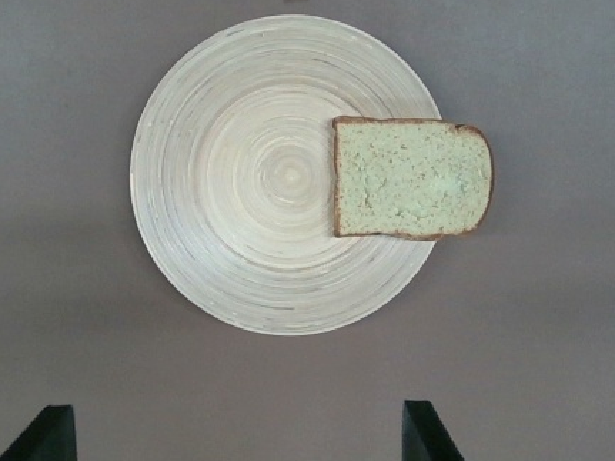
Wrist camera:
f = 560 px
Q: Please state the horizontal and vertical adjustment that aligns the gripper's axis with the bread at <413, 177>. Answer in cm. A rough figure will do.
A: 13 cm right / 6 cm up
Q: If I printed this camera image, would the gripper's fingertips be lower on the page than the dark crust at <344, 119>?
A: yes
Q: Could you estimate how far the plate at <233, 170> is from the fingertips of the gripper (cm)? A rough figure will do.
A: 40 cm
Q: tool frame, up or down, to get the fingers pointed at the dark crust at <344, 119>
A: up
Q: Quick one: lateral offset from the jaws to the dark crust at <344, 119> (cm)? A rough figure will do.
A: 7 cm right
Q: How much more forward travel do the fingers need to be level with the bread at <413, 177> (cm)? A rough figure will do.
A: 35 cm
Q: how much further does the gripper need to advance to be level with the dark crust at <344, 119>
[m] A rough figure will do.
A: 0.37 m
